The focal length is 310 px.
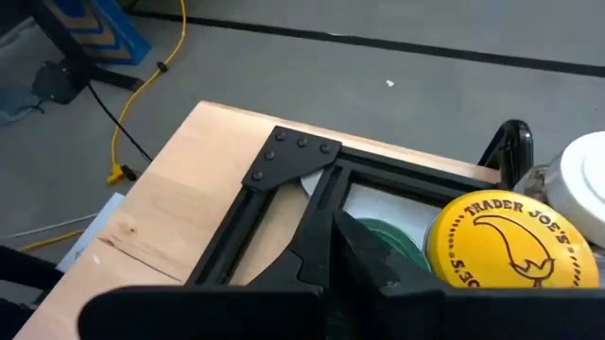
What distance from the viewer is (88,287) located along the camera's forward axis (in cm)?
24.0

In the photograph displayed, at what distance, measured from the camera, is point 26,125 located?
1.792 m

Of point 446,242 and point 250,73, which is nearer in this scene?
point 446,242

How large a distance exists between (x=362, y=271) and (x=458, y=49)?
1.735 meters

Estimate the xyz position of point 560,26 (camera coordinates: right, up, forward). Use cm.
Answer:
(124.3, 71.1, 147.5)

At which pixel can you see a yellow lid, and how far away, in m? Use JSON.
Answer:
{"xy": [510, 247], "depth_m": 0.101}

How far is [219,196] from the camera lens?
266 mm

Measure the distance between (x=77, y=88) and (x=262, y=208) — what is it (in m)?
2.193

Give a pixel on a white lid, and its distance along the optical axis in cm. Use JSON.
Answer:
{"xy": [584, 174], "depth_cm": 11.1}

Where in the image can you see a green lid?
(389, 238)

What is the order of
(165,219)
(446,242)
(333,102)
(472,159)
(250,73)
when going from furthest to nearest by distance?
(250,73), (333,102), (472,159), (165,219), (446,242)

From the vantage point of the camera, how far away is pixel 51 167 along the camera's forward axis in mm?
1558

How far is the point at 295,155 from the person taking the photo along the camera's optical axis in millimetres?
246

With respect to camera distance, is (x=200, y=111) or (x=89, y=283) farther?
(x=200, y=111)

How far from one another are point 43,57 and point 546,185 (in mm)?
2990

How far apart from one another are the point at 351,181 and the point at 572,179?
5.74 inches

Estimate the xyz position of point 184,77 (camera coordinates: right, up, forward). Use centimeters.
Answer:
(-67.6, 53.7, 172.2)

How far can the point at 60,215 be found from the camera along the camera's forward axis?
1380 millimetres

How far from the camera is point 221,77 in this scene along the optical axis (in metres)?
1.669

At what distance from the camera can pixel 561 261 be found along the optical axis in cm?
9.6
